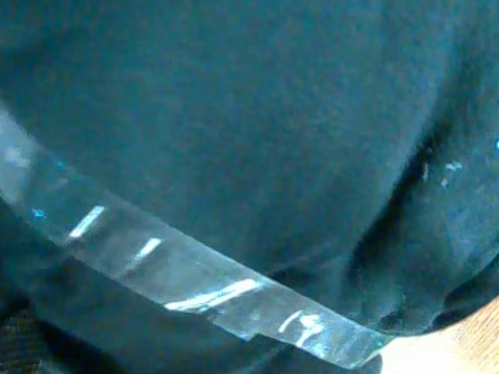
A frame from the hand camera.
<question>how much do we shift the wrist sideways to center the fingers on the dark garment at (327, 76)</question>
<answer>Right 11 millimeters.</answer>
